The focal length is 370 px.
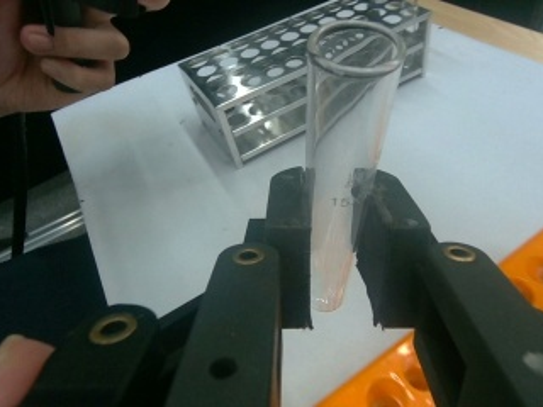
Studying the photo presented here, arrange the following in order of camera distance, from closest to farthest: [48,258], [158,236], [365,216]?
[365,216], [158,236], [48,258]

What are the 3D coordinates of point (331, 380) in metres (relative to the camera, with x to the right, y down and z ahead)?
(0.037, 0.108, 0.221)

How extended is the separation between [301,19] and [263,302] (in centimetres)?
40.0

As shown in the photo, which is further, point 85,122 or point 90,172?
point 85,122

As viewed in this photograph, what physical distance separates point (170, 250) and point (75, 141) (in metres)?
0.229

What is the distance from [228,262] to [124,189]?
13.18 inches

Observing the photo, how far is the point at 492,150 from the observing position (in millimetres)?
316

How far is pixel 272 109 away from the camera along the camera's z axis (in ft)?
1.131

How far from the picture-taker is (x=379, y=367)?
0.175 m

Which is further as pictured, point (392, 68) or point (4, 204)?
point (4, 204)

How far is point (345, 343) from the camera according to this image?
23.4 cm

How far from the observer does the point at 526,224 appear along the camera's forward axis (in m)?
0.260

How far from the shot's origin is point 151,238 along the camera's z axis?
1.079ft

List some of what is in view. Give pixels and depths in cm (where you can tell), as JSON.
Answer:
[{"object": "clear glass test tube", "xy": [352, 109]}, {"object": "metal rack", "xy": [285, 77], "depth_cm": 32.7}]

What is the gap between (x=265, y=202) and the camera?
0.329 m

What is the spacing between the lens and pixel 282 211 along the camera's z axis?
8.5 centimetres

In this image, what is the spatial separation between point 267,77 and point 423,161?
0.160 metres

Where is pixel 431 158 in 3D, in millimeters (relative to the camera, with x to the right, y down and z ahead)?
(146, -41, 324)
